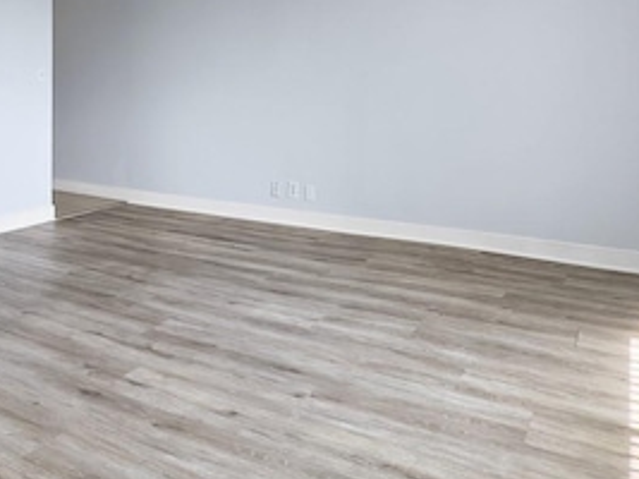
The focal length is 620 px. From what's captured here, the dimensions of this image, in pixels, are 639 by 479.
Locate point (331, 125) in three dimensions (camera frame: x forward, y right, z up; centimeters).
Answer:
(536, 7, 100)

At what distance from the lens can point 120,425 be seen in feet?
7.45

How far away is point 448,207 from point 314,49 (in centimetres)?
170

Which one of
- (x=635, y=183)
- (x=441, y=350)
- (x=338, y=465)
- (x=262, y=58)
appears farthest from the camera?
(x=262, y=58)

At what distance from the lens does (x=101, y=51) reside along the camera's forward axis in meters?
6.27

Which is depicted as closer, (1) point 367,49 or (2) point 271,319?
(2) point 271,319

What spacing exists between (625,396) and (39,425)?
224 cm

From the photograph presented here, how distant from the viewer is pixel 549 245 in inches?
192

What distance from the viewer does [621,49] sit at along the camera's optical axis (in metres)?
4.44

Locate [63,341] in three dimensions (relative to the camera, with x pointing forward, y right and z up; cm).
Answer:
(291, -123, -47)

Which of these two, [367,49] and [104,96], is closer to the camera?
[367,49]

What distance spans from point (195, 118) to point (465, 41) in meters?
2.59

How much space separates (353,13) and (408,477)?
3.90 metres

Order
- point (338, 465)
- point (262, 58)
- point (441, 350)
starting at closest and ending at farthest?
point (338, 465) → point (441, 350) → point (262, 58)

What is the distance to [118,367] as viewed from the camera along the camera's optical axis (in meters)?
2.70

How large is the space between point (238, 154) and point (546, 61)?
2672 millimetres

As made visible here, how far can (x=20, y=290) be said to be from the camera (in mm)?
3534

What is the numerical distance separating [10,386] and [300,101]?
3.65 m

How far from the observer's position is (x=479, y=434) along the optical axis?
2464 mm

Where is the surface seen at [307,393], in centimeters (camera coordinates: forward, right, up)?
(265, -8, -58)

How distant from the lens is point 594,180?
184 inches

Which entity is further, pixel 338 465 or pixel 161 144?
pixel 161 144

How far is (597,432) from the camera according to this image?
255 cm
